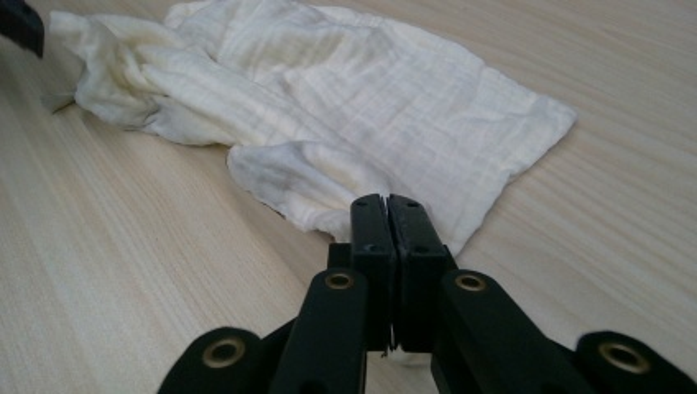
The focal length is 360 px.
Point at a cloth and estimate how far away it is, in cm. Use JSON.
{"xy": [357, 109], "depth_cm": 19.8}
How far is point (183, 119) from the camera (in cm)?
18.7
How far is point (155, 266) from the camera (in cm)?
15.4
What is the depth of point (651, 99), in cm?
19.3
